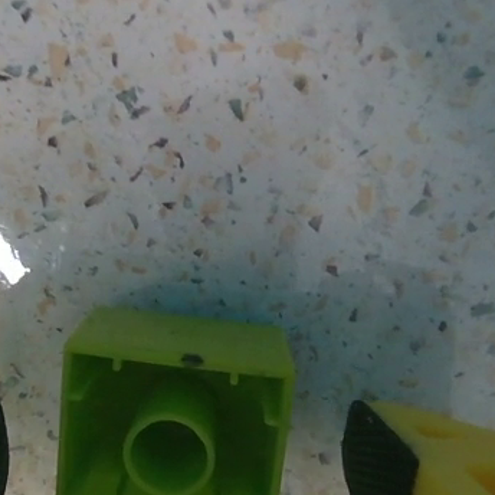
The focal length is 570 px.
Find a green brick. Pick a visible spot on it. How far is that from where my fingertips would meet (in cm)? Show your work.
Where the fingertips would meet: at (176, 430), depth ≈ 9.3 cm
Green brick: at (176, 402), depth ≈ 8.3 cm
Forward = object depth - fingertip depth = 8.3 - 9.3 = -1.0 cm
Right of the fingertips ≈ 0.0 cm
Down from the fingertips ≈ -0.8 cm
Distance = √(forward² + right² + down²) = √((-1.0)² + 0.0² + (-0.8)²) = 1.3 cm
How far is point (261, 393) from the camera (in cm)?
8.7
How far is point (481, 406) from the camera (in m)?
0.095
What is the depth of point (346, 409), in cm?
9.7
